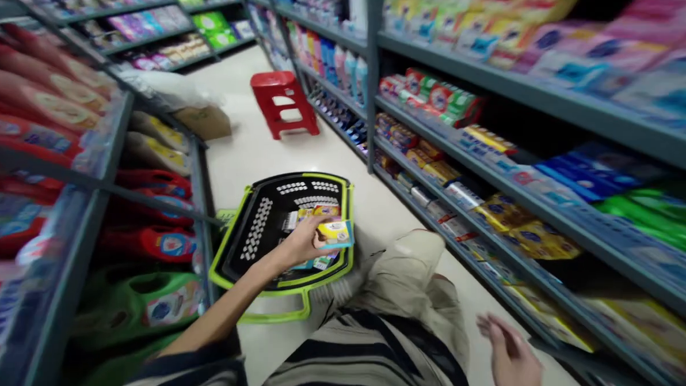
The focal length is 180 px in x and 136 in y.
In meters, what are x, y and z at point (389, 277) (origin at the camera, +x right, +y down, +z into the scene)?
(0.124, 0.295, 0.465)

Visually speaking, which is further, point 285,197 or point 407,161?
point 285,197

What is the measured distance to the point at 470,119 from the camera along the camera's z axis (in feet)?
1.372

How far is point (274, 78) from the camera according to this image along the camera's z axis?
117.1 centimetres

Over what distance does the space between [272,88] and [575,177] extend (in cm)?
147.7

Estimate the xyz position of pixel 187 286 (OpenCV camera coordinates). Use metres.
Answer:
(-0.532, 0.432, 0.715)

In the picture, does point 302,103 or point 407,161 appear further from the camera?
point 302,103

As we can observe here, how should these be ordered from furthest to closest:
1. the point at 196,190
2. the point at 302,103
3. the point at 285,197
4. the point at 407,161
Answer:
1. the point at 302,103
2. the point at 196,190
3. the point at 285,197
4. the point at 407,161

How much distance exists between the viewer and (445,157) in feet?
1.912

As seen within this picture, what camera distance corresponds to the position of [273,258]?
0.350m

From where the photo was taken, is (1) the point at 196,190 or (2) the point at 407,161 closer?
(2) the point at 407,161

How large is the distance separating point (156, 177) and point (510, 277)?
1.601 meters

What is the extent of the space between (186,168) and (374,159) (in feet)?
3.364

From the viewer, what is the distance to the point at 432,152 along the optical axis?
1.917 ft

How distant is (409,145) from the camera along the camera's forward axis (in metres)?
0.662

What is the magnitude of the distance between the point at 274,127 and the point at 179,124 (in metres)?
0.593

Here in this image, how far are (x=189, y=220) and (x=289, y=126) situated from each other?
1.020 meters

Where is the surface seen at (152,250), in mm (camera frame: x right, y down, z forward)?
(-650, 262, 724)

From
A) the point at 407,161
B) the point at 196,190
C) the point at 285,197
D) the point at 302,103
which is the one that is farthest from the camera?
the point at 302,103

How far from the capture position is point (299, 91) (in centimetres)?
127.6

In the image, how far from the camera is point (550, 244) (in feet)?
1.127

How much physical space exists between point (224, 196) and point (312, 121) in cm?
100.8

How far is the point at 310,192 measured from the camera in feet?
2.739
